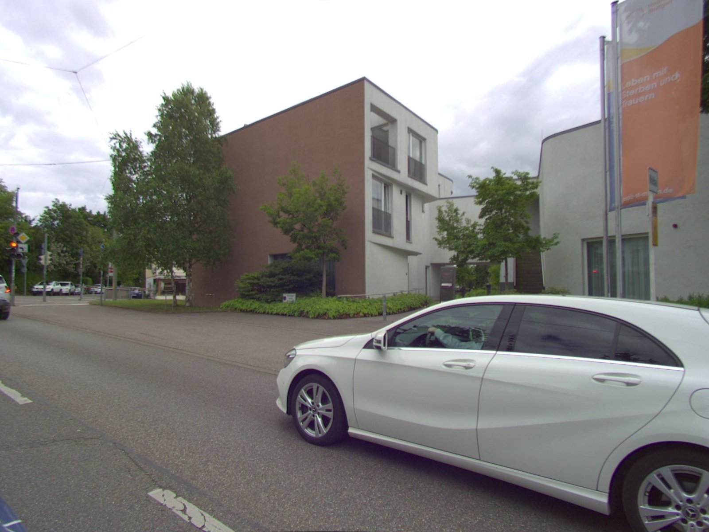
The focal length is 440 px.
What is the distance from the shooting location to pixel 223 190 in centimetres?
2167

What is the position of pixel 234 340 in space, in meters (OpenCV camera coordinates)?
(-3.28, 1.97, 11.87)

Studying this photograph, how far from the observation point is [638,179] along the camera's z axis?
27.7 feet

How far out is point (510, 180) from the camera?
665 inches

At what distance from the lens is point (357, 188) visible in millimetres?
19405

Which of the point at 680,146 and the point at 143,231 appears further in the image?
the point at 143,231

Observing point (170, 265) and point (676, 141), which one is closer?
point (676, 141)

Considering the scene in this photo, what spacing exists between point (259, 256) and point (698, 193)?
19.0 m

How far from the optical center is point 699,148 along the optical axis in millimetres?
7825

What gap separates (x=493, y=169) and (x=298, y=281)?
8819 mm

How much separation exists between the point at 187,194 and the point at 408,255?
1224 centimetres

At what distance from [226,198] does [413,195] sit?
9911 millimetres

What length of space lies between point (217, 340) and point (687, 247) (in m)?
14.7

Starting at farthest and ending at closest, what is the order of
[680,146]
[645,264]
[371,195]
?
[371,195] > [645,264] > [680,146]

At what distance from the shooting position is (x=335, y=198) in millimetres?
18369

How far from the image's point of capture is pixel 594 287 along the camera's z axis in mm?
17348

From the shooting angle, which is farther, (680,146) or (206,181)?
(206,181)

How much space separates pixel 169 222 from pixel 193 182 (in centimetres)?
325

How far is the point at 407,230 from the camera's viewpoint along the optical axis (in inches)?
931

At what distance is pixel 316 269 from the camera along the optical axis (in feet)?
67.3

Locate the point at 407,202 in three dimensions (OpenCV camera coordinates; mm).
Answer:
(2840, -3301, 23951)

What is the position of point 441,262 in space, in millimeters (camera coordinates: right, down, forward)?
(6343, -261, 32994)

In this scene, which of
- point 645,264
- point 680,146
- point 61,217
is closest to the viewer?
point 680,146
